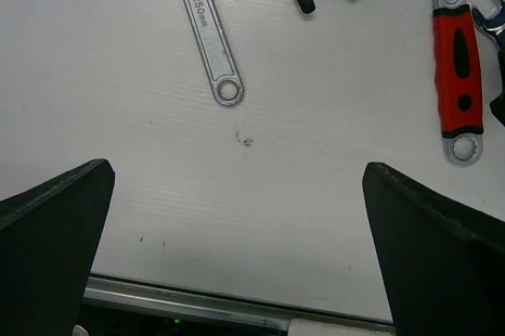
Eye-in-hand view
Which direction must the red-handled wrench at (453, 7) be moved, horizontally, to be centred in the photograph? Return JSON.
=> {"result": "left"}
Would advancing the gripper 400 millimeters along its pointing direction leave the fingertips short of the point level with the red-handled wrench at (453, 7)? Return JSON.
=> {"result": false}
